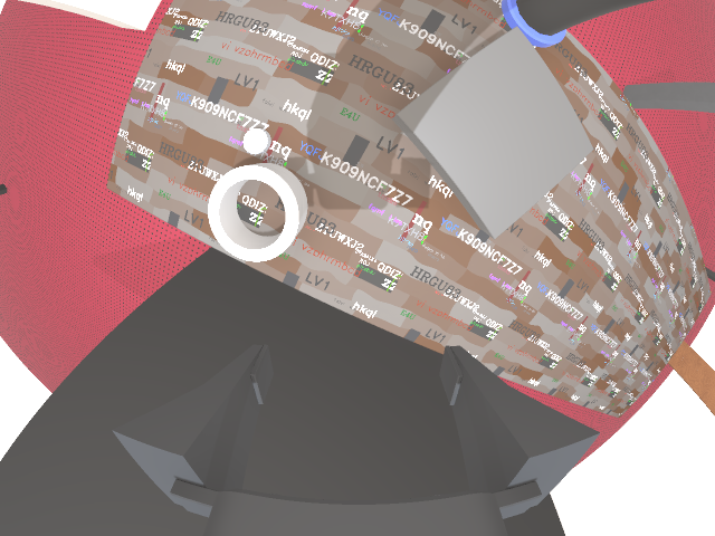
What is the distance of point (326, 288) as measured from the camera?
36.5 centimetres

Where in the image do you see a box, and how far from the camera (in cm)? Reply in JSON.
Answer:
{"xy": [497, 131], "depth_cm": 23.9}

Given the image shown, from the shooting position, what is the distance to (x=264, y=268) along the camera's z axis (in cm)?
35.5

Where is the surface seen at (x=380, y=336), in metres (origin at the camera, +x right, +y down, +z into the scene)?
(0.087, 0.261, 1.062)

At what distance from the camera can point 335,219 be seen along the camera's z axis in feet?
1.078

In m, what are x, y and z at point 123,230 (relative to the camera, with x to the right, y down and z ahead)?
(-1.339, -0.214, 1.239)

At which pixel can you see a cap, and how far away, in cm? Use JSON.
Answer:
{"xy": [257, 141], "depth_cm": 28.0}

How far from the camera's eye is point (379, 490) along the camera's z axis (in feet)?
1.621

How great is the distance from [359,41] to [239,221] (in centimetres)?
25.4

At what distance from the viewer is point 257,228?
33.4cm

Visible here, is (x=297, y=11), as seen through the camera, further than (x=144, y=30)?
No

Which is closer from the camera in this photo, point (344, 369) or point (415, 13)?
point (415, 13)

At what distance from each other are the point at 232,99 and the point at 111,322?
2.151 metres

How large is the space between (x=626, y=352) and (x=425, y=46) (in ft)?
2.368

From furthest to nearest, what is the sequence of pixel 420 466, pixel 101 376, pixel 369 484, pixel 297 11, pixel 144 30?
pixel 144 30, pixel 420 466, pixel 369 484, pixel 101 376, pixel 297 11

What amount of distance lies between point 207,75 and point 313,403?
2.261ft

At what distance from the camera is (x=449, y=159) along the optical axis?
0.254 m

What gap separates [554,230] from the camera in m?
0.326

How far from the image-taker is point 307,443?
53.3 centimetres
